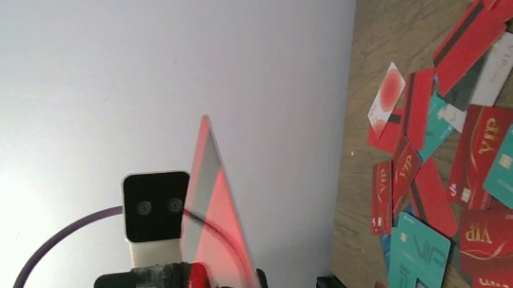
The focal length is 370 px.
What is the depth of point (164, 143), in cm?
67.2
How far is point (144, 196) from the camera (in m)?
0.22
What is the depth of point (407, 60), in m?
0.43
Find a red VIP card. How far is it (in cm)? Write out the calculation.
Location: (486, 124)
Edges: (466, 207), (493, 108)
Span in pixels = sqrt((493 - 466)**2 + (207 - 108)**2) = 103 px
True span ~ 8.3 cm
Distance from the camera = focal length * true span / span in pixels = 370 * 8.3 / 103 = 29.8 cm
